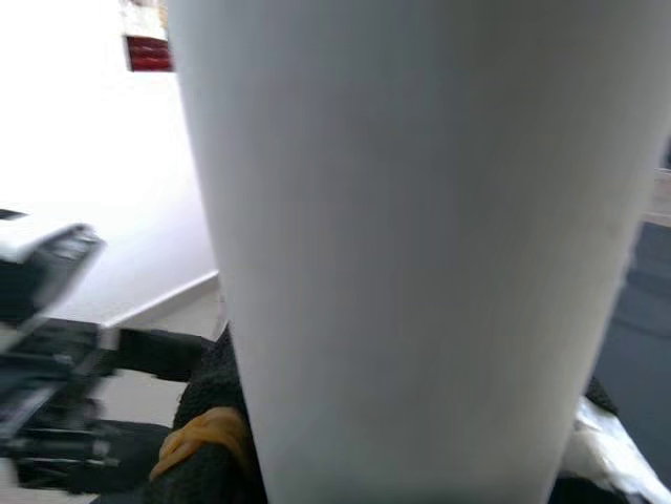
Question: What is the depth value of the leg seen at (418, 240)? Tell me briefly.
Answer: 0.04 m.

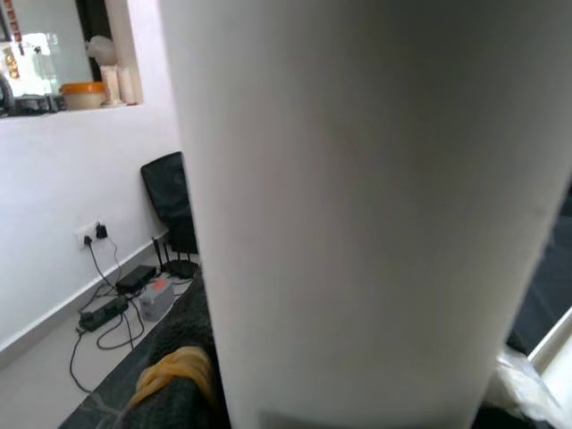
Question: What is the depth value of the leg seen at (357, 206)? Tell me briefly.
Answer: 0.05 m.

